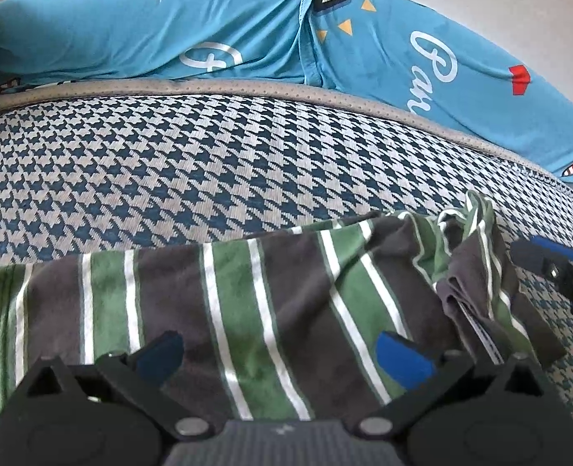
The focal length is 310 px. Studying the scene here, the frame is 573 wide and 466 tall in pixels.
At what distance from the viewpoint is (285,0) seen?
0.301 meters

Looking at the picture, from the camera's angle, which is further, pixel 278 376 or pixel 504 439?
pixel 278 376

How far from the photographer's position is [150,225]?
7.96 inches

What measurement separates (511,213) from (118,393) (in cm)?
40.5

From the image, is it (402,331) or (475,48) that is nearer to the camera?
(402,331)

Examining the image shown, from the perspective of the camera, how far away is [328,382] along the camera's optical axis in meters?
0.153

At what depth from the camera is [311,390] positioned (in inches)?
5.87

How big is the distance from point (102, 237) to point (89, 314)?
61mm

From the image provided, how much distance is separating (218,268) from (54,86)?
0.369 meters

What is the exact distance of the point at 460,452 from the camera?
1.72 inches

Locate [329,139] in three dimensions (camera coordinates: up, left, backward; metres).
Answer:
(0.095, -0.043, -0.303)

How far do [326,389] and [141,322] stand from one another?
108 mm

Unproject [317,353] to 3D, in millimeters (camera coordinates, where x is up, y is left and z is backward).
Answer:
(-66, -17, -163)

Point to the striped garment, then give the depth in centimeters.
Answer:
(235, 308), 17.2 centimeters

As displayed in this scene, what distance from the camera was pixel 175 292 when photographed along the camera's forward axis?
0.168 m

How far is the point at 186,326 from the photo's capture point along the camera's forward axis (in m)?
0.159

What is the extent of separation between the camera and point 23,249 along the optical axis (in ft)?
0.549

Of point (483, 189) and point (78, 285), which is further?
point (483, 189)

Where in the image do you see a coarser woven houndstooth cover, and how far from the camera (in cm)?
[193,161], 24.8 cm
